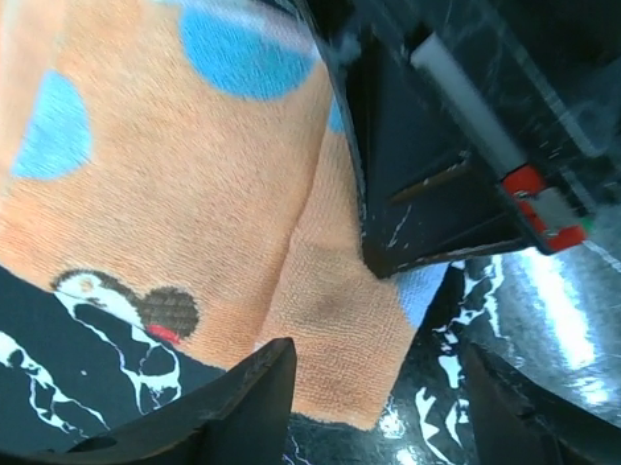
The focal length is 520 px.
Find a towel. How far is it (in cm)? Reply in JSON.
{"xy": [156, 165], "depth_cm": 18.3}
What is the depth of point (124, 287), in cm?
18.9
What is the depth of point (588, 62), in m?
0.10
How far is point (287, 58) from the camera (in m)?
0.17
